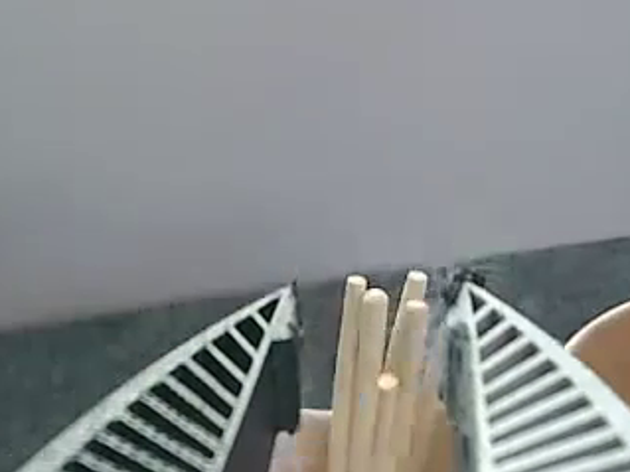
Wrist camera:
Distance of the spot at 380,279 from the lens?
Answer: about 46.8 cm
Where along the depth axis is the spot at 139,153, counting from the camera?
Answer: about 40.3 cm
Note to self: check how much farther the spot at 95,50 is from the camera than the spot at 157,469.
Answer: about 26.7 cm
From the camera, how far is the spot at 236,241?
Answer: about 44.6 cm
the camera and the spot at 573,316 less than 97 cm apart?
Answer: yes
